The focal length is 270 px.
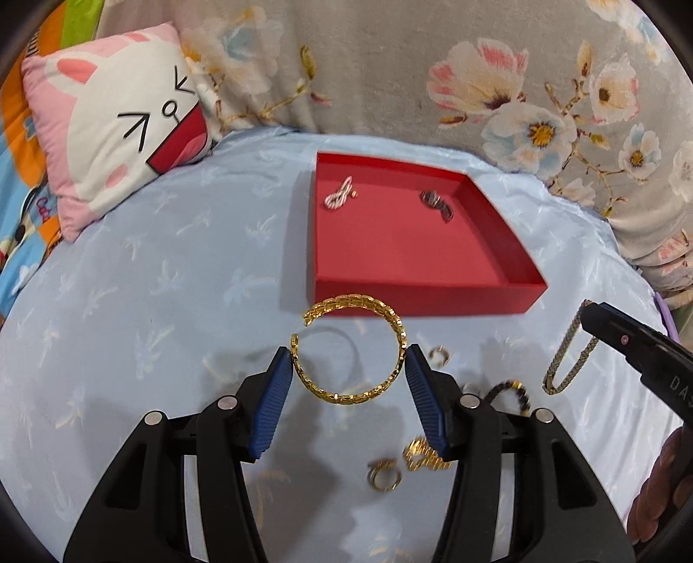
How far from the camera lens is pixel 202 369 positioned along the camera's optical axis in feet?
0.56

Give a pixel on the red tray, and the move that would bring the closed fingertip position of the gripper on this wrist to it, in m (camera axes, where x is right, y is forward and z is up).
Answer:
(416, 294), offset (0.056, 0.078, 0.024)

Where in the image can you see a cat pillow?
(117, 142)

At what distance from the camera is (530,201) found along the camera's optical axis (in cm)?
41.1

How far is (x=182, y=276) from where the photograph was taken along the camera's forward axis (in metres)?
0.23

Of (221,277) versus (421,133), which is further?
(421,133)

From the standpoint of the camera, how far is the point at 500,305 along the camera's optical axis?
23.8 centimetres

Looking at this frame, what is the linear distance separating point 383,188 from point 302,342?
0.906 feet

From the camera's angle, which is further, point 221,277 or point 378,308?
point 221,277

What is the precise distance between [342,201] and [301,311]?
0.17 metres

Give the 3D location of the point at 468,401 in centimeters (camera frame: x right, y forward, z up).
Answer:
(3.7, 7.0, -3.7)

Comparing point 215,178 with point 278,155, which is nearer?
point 215,178

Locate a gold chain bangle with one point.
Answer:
(353, 347)

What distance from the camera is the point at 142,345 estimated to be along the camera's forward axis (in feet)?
0.56

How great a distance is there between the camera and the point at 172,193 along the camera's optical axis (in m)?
0.32

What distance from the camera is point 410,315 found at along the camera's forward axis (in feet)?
0.77

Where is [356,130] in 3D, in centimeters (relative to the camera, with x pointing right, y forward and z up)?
(1.9, 47.4, 30.2)

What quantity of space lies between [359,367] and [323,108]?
46.7 centimetres

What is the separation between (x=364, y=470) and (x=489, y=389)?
127mm

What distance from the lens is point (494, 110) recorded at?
0.38 metres
